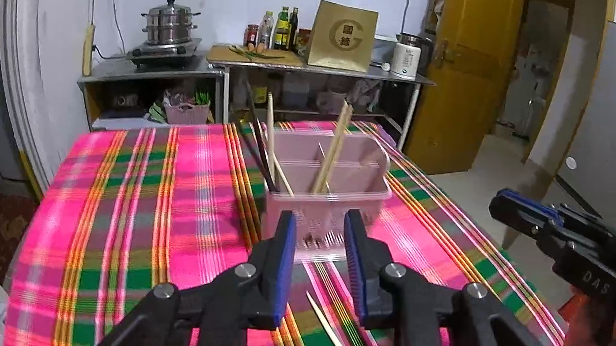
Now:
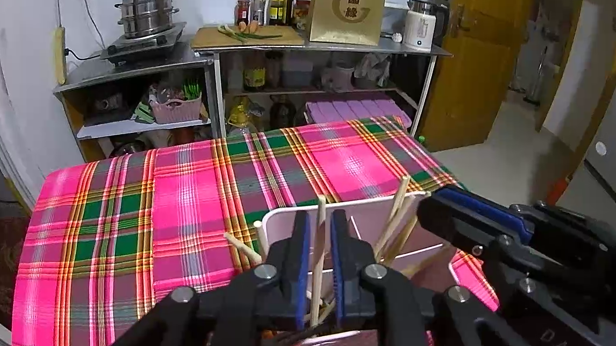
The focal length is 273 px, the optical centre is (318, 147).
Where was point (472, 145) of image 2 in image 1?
[455, 173]
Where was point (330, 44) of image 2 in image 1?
[325, 68]
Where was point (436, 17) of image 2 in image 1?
[421, 49]
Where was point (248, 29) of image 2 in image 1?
[256, 50]
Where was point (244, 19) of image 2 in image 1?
[252, 42]
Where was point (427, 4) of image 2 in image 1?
[414, 37]
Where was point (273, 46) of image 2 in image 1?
[276, 65]
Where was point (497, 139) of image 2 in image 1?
[483, 169]
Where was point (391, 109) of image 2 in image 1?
[378, 133]
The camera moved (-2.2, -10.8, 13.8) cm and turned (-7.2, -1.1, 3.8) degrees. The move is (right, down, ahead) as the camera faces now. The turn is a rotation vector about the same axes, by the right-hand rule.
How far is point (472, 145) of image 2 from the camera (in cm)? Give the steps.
Match in image 1: (455, 173)
Lens distortion: too large to triangulate
Depth by eye: about 187.8 cm
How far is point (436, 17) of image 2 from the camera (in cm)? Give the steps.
Match in image 1: (421, 49)
Lens distortion: too large to triangulate
Depth by eye: about 108.6 cm
